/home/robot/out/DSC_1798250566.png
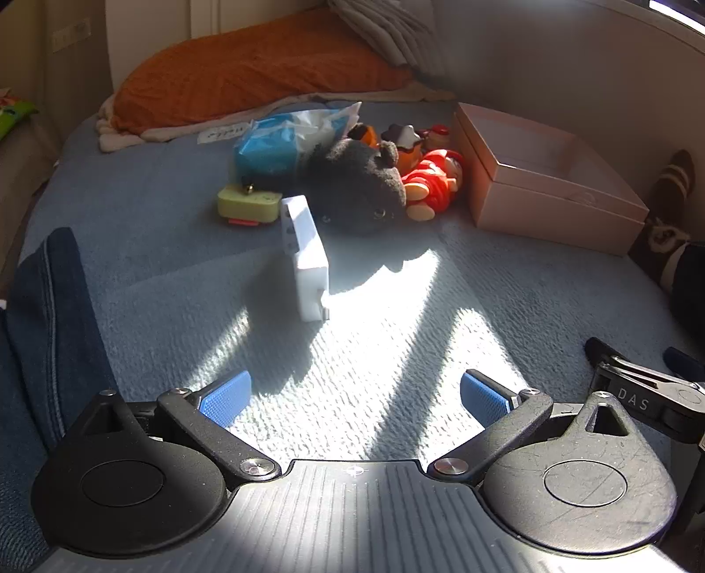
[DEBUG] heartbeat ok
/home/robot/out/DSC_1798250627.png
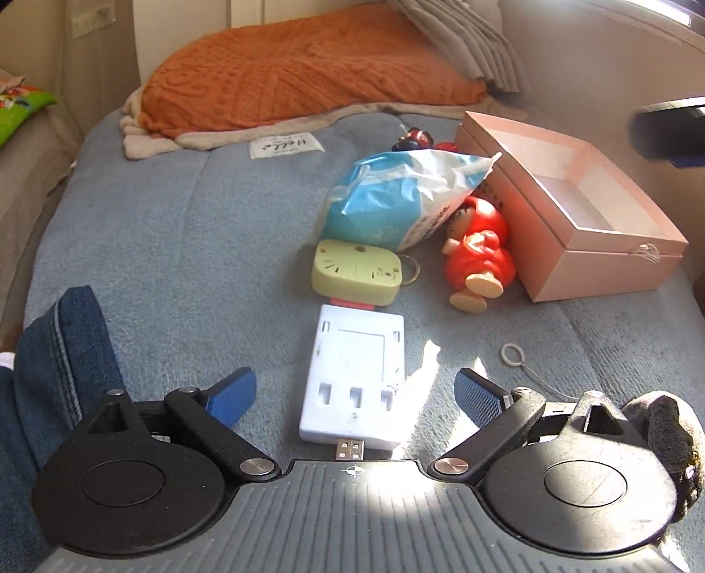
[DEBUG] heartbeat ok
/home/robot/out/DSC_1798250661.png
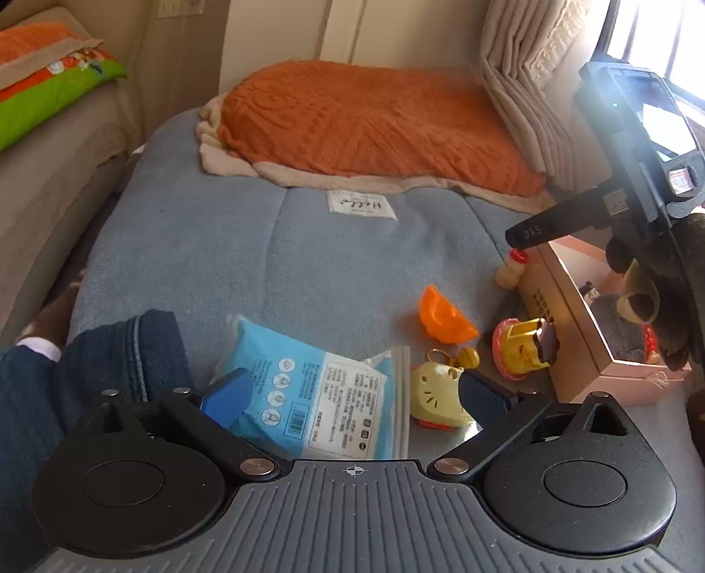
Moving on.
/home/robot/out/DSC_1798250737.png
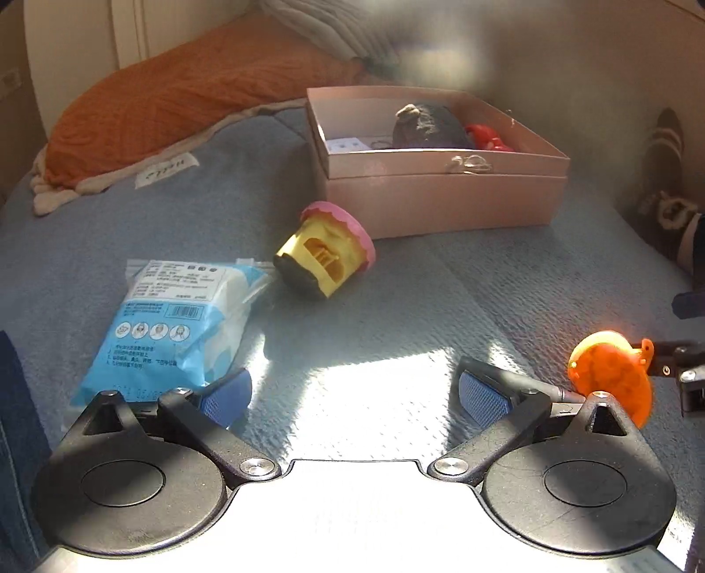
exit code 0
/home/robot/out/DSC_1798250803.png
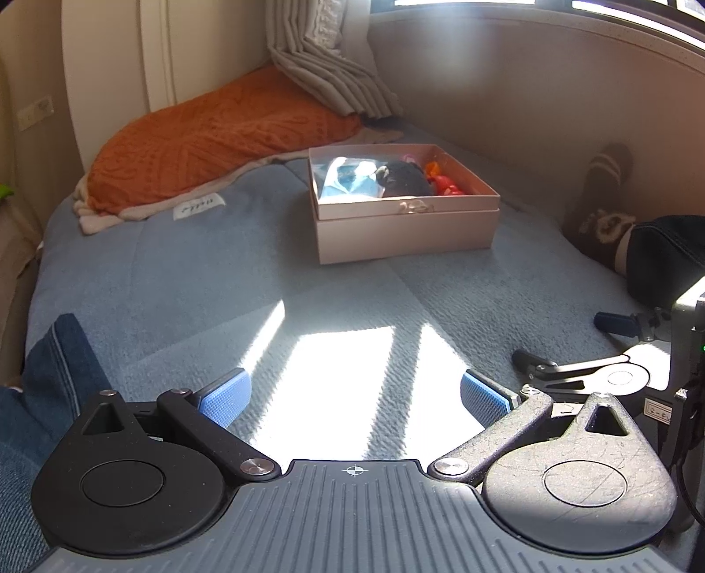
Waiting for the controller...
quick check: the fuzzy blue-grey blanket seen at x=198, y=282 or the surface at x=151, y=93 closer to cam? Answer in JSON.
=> {"value": "fuzzy blue-grey blanket seen at x=198, y=282"}
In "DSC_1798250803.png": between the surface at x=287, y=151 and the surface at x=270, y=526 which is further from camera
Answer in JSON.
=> {"value": "surface at x=287, y=151"}
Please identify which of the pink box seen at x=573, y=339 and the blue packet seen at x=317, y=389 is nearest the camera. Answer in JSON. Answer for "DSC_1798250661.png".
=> {"value": "blue packet"}
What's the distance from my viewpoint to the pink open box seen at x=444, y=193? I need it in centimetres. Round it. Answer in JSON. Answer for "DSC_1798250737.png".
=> {"value_cm": 21}
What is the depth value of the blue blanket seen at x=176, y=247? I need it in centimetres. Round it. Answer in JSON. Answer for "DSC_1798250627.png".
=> {"value_cm": 23}
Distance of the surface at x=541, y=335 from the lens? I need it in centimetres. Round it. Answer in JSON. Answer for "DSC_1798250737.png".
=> {"value_cm": 17}
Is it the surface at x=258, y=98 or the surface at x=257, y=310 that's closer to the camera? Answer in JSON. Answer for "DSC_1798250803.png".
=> {"value": "surface at x=257, y=310"}
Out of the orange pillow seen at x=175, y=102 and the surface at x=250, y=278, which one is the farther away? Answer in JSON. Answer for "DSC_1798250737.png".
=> {"value": "orange pillow seen at x=175, y=102"}
